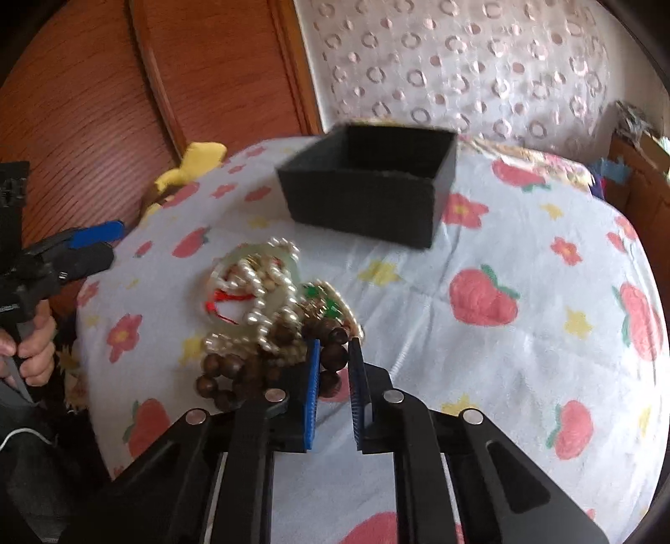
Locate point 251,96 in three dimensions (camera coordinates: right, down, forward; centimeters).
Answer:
(-35.5, -80.4, 86.3)

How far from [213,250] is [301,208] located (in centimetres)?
9.5

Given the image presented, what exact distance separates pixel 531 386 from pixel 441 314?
0.07 meters

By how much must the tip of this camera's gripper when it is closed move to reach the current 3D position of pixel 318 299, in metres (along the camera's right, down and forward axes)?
(-0.011, -0.026, 0.028)

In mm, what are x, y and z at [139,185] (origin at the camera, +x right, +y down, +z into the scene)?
(-656, -327, 642)

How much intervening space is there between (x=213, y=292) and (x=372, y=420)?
0.15m

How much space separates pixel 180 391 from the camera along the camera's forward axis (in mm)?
135

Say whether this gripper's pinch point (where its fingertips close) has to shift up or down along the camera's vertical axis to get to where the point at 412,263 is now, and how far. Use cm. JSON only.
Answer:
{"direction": "up", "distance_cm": 4.9}

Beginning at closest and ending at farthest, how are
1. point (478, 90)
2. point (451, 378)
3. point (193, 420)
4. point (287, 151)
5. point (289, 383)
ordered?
point (193, 420)
point (289, 383)
point (451, 378)
point (287, 151)
point (478, 90)

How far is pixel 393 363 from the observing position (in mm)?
129

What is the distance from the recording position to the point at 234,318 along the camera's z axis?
16.9 cm

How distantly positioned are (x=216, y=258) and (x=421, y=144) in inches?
9.04

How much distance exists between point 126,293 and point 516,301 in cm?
35.6

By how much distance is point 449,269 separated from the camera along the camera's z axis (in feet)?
0.54

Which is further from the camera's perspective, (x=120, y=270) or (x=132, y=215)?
(x=132, y=215)

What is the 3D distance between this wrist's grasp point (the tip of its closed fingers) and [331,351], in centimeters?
1.3

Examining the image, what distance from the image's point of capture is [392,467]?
9.3 centimetres

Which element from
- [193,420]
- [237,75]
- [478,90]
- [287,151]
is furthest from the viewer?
[478,90]

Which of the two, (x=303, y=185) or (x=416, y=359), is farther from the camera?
(x=303, y=185)

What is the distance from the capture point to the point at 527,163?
2.578 feet

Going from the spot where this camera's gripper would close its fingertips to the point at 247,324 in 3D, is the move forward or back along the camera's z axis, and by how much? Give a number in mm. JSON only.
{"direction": "forward", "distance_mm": 20}

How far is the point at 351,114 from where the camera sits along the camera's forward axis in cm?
188.6

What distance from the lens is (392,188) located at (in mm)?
154

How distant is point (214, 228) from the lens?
10.21 inches

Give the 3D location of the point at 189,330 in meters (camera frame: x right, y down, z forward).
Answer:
(-0.107, 0.036, 0.168)

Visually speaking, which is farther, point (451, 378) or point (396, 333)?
point (396, 333)

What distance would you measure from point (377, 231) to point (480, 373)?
0.12 meters
